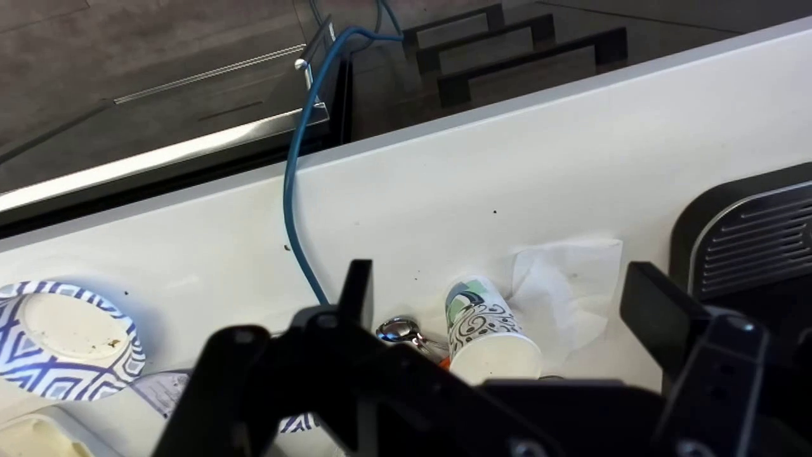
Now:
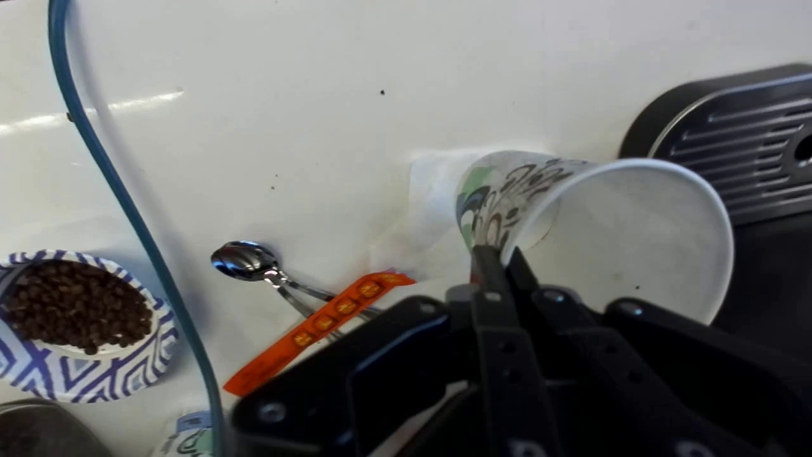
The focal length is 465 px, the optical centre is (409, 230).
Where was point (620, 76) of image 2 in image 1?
[670, 184]
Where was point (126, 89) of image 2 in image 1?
[324, 227]
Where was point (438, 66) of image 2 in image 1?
[534, 192]
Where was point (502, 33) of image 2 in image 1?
[581, 166]
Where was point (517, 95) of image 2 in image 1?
[593, 204]
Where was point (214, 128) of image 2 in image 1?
[379, 245]
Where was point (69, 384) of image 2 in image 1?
hidden
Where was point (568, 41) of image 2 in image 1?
[630, 166]
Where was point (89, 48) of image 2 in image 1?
[303, 206]
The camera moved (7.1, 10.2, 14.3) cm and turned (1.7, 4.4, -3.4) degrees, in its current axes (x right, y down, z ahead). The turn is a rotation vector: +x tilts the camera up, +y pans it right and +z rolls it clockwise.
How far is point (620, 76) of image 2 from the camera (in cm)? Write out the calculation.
Same point in image 1: (670, 184)
Lens distortion: small
Without the rotation = (670, 184) rotated by (-1.7, -4.4, 3.4) degrees = (626, 213)
Shift in y = 213 − 76 = 137 px
Pixels from centre = 213 − 230 = -17 px
Depth = (focal length × move down − pixels from centre × move ahead) / shift = (465 × 10.2 − (-17) × 14.3) / 137 = (4743 − (-243.1)) / 137 = 4986.1 / 137 = 36.4 cm
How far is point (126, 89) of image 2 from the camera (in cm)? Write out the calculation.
Same point in image 1: (324, 227)
Lens distortion: small
Without the rotation = (324, 227) rotated by (-1.7, -4.4, 3.4) degrees = (286, 235)
Shift in x = 286 − 126 = 160 px
Pixels from centre = 286 − 409 = -123 px
Depth = (focal length × move right − pixels from centre × move ahead) / shift = (465 × 7.1 − (-123) × 14.3) / 160 = (3301.5 − (-1758.9)) / 160 = 5060.4 / 160 = 31.6 cm
